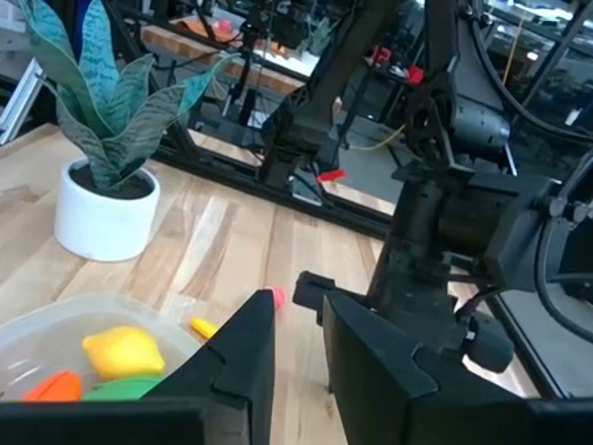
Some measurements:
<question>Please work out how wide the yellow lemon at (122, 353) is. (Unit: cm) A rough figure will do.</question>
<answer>Approx. 5 cm</answer>
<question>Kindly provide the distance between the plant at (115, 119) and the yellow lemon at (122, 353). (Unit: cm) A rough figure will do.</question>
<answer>Approx. 20 cm</answer>
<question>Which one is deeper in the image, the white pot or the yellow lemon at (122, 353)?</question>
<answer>The white pot</answer>
